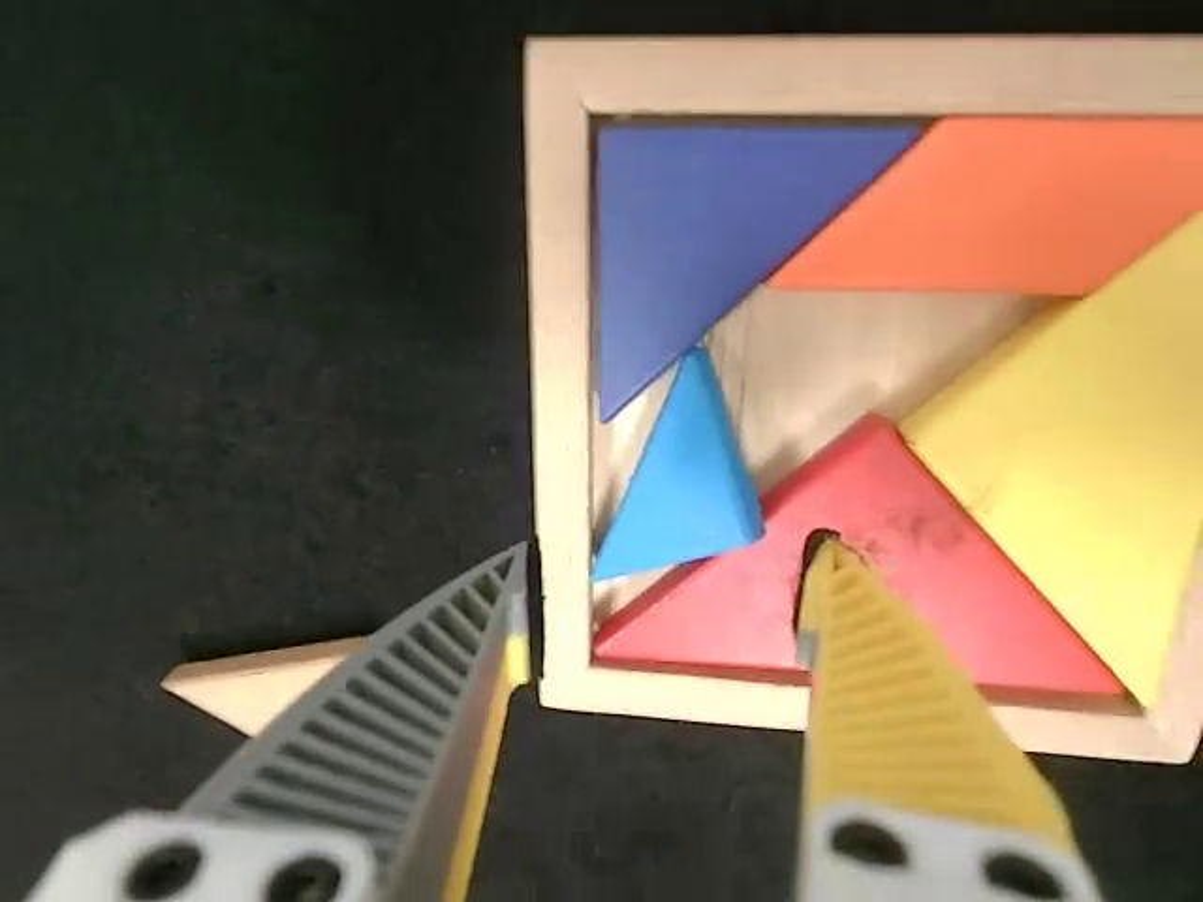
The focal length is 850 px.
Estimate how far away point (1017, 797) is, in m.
0.081
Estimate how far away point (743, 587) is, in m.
0.160
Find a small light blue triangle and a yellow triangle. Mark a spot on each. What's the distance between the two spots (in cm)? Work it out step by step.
Small light blue triangle: pixel (681, 480), depth ≈ 15.5 cm
Yellow triangle: pixel (1091, 433), depth ≈ 14.3 cm
Offset across the image ≈ 6.8 cm
Depth offset = 15.5 - 14.3 = 1.2 cm
Straight-line distance = √(offset across the image² + depth offset²) = √(6.8² + 1.2²) = 6.9 cm
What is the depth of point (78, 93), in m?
0.148
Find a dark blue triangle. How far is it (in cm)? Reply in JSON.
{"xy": [696, 226], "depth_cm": 14.2}
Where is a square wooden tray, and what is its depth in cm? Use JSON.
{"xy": [561, 376], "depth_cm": 15.3}
